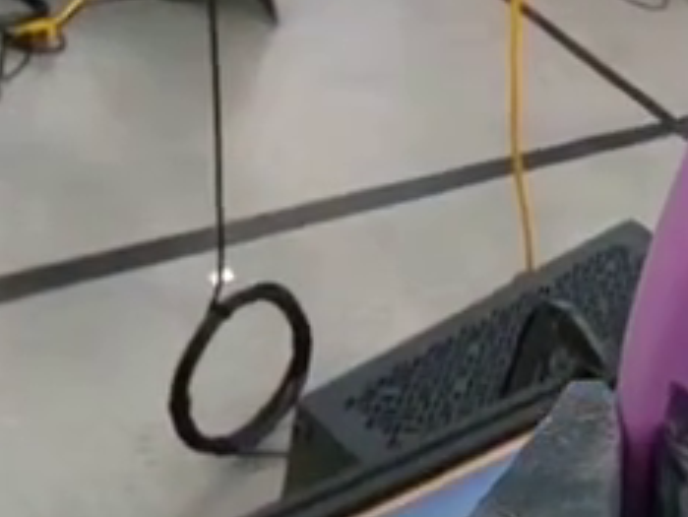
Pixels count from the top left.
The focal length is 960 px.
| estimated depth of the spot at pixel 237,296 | 5.1 ft |
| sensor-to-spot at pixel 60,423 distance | 5.7 ft |
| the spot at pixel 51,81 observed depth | 8.3 ft |
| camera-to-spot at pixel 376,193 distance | 7.6 ft |
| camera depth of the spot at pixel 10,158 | 7.5 ft |
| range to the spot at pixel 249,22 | 9.4 ft |
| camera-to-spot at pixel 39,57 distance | 8.5 ft |
